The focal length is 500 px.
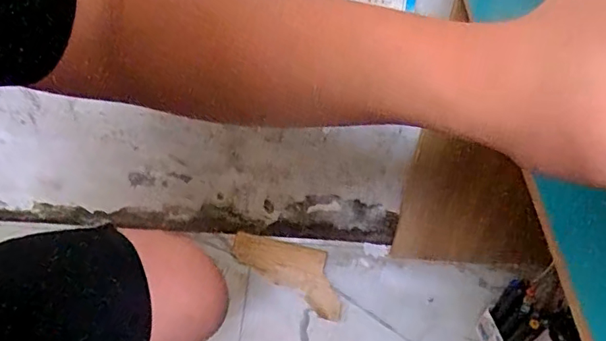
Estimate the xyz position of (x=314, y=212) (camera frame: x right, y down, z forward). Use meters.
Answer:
(0.022, 0.083, 0.976)

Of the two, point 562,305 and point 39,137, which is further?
point 39,137

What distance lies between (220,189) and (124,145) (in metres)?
0.19

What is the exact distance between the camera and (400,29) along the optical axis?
0.25 m

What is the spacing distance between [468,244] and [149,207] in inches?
24.57

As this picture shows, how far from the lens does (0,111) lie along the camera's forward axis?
2.703ft

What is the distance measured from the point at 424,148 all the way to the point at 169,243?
1.432 ft

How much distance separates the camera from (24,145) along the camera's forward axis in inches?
34.82

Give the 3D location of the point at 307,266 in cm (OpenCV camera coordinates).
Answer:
(1.0, 19.0, 99.3)

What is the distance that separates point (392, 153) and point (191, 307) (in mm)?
423

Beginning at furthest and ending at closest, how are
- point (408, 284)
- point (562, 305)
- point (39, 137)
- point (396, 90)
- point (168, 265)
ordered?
point (408, 284)
point (39, 137)
point (562, 305)
point (168, 265)
point (396, 90)

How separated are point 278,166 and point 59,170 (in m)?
0.41

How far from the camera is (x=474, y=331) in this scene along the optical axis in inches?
35.40

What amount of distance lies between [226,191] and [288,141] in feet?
0.63

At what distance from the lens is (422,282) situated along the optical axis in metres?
0.97

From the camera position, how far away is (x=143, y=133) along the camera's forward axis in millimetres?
837

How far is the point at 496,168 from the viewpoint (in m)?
0.80

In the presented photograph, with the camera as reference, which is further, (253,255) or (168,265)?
(253,255)

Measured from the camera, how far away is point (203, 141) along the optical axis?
82.8cm

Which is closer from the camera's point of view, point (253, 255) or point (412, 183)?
point (412, 183)

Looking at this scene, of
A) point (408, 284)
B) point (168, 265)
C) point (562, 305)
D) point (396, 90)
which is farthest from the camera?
point (408, 284)

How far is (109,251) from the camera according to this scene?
0.54 meters

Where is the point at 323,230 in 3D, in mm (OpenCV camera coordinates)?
(42, 122, 1012)
